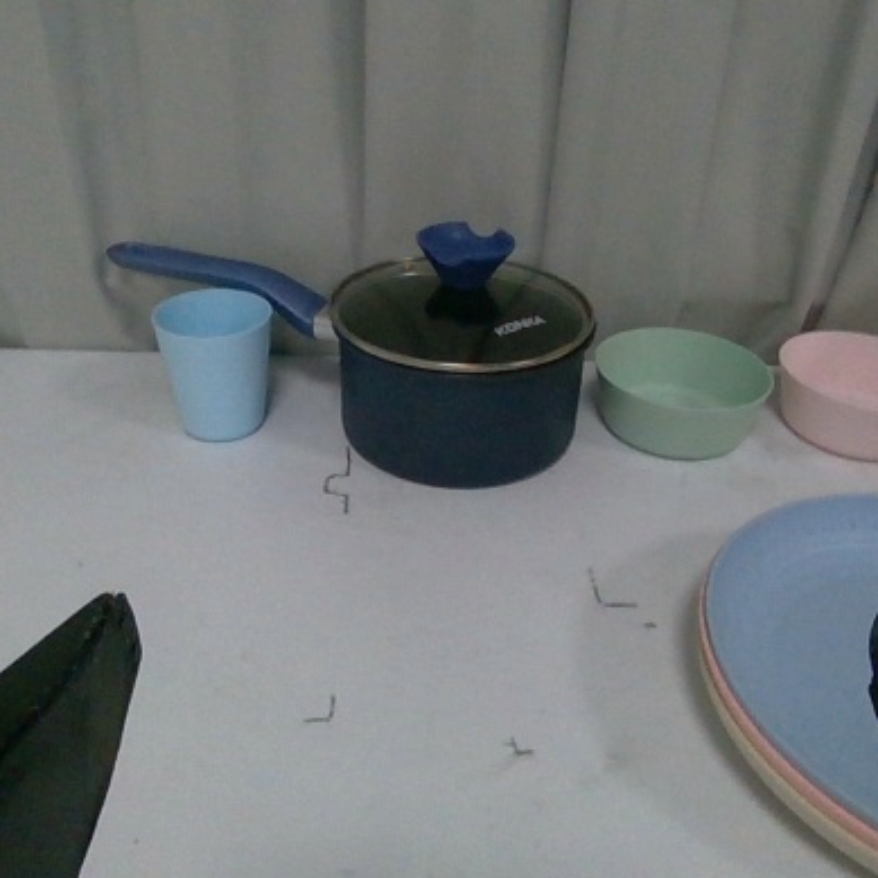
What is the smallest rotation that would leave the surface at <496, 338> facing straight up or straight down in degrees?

7 degrees

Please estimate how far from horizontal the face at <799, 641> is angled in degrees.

3 degrees

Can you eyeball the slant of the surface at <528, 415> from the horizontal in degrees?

81 degrees

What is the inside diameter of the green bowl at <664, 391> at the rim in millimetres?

108 millimeters

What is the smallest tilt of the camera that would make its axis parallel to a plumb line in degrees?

58 degrees

